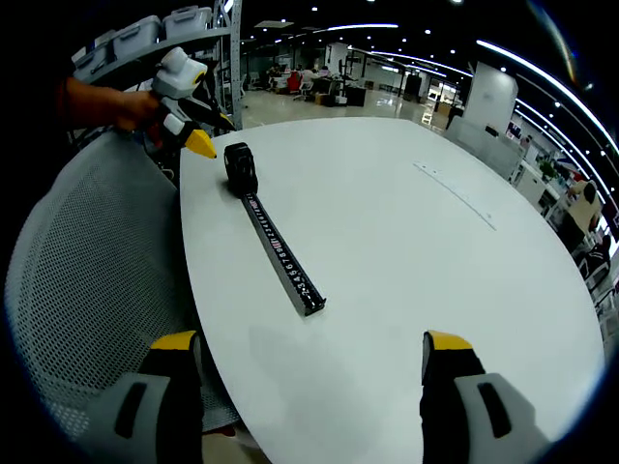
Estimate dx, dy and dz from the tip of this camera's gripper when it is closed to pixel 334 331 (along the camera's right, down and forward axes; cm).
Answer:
(1.9, 3.7, 7.8)

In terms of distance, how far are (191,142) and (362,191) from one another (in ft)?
1.003

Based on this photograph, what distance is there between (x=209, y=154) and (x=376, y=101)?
6126 millimetres

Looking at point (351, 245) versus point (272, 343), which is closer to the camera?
point (272, 343)

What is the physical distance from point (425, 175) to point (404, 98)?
6556mm

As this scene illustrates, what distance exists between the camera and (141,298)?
0.156 metres

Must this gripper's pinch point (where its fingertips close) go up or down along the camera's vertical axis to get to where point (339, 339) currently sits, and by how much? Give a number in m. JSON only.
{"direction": "down", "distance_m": 0.045}

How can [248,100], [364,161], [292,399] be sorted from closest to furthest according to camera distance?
[292,399]
[364,161]
[248,100]

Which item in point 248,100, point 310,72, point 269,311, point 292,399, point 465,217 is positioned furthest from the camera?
point 248,100

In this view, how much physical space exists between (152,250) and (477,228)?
1.962 ft

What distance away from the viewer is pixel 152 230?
0.246 metres

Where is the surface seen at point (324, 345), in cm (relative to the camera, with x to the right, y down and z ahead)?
(1.2, 11.0, 19.2)

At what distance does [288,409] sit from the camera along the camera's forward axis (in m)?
0.144

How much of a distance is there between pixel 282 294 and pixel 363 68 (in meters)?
7.064

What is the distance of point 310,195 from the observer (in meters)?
0.359

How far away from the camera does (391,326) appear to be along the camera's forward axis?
208mm

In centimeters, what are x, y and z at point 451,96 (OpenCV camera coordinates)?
(410.8, -423.9, 386.9)

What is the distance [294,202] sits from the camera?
1.125 feet

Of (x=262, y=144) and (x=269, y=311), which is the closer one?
(x=269, y=311)

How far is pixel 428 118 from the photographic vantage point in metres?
4.331

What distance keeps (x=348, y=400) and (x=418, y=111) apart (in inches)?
255.27

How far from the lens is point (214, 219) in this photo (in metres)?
0.306

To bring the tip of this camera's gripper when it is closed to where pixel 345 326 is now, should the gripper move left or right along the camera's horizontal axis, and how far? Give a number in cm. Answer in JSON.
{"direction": "right", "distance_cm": 3.2}

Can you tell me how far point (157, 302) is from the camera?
17.8 centimetres

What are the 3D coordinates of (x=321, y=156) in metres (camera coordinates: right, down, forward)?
(0.023, -0.205, 0.476)

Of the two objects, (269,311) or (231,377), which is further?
(269,311)

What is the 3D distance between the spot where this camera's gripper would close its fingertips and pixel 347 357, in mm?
90
